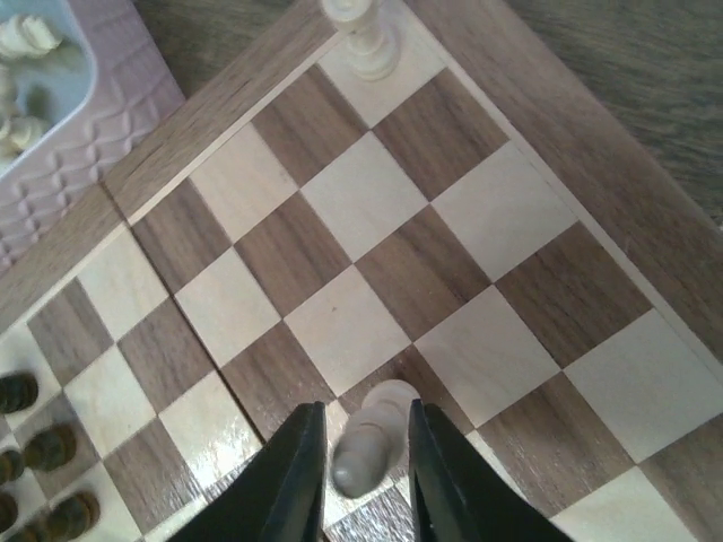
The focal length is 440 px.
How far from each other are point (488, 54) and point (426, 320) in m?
0.082

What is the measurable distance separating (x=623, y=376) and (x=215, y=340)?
12.5cm

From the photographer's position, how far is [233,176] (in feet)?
0.494

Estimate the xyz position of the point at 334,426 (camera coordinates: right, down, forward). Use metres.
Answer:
(-0.008, 0.049, 0.138)

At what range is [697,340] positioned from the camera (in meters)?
0.116

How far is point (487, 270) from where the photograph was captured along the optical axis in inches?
5.10

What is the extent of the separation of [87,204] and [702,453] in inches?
8.31

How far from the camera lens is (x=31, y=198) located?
156 mm

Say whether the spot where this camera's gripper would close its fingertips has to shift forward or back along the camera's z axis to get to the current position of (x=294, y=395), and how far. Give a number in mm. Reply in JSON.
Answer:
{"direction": "forward", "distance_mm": 46}

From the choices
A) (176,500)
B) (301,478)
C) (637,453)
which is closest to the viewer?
(301,478)

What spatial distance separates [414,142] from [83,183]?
0.409 ft

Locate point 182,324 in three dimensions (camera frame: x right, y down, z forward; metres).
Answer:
(-0.061, 0.019, 0.152)

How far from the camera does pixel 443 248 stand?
0.436 ft

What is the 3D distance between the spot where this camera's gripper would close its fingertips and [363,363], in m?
0.042

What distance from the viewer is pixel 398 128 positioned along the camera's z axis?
13.8cm

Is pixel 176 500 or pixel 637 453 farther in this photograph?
pixel 176 500

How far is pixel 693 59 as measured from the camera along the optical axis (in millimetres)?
141

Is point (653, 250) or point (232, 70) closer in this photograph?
point (653, 250)

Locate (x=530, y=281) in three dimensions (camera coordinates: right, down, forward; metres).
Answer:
(0.049, 0.003, 0.127)

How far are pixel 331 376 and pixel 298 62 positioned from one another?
10.4cm

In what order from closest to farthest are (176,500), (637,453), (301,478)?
(301,478) < (637,453) < (176,500)

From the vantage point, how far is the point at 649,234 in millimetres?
120

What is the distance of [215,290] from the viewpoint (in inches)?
5.91

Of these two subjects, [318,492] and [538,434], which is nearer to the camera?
[318,492]

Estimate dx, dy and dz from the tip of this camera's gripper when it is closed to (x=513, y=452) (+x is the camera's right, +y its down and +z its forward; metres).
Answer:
(0.042, 0.017, 0.030)

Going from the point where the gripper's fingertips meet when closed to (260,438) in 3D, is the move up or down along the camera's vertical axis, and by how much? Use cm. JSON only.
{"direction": "down", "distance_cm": 2.0}

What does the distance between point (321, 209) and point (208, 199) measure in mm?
42
